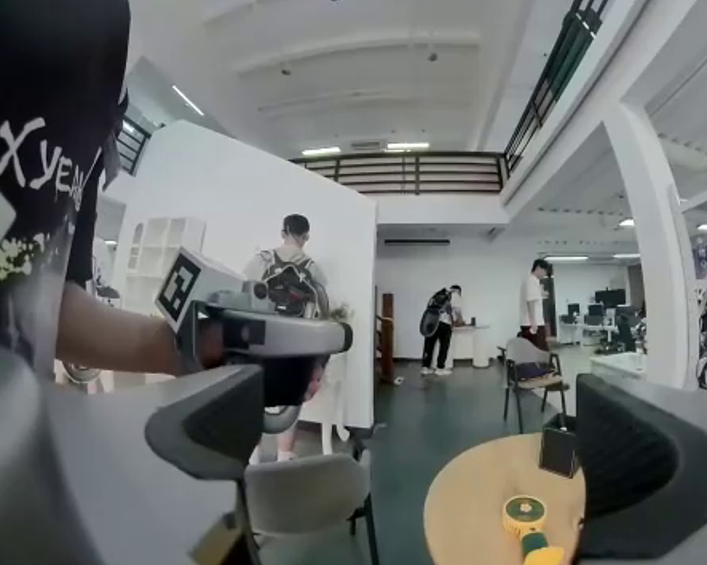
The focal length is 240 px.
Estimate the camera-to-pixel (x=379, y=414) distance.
8 feet.

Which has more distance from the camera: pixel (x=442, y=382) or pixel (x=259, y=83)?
Pixel (x=259, y=83).

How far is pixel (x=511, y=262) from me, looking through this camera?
13 feet.

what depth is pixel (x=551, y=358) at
6 feet.

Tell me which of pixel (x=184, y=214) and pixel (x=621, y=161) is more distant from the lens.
Pixel (x=184, y=214).

